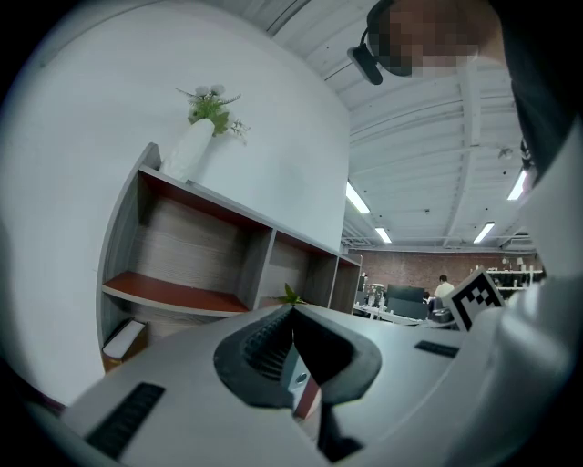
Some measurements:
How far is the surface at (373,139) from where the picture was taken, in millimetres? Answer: About 1416 millimetres
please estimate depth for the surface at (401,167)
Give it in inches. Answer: About 64 inches
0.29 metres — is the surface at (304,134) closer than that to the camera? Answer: No
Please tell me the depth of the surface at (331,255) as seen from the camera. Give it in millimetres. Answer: About 530 millimetres
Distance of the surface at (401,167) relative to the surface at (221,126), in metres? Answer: About 2.45 metres
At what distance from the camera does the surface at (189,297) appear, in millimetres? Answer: About 249 millimetres
